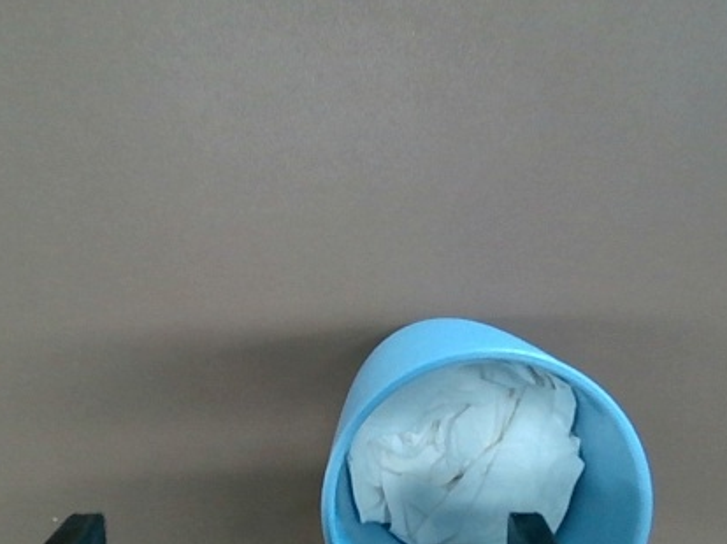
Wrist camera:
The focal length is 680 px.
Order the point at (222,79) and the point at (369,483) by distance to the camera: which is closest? The point at (369,483)
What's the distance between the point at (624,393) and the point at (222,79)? Around 19.5 cm
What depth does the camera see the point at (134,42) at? Around 24.8 cm
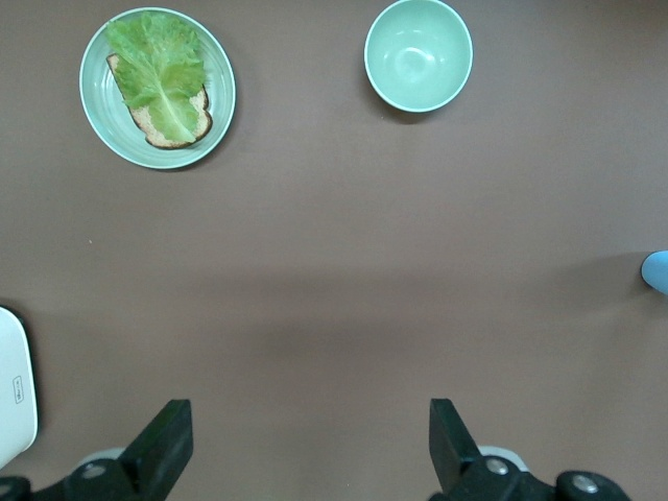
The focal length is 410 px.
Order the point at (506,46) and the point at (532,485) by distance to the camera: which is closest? The point at (532,485)
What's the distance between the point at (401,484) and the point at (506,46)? Around 67.7 cm
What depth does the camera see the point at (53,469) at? Around 63.0 cm
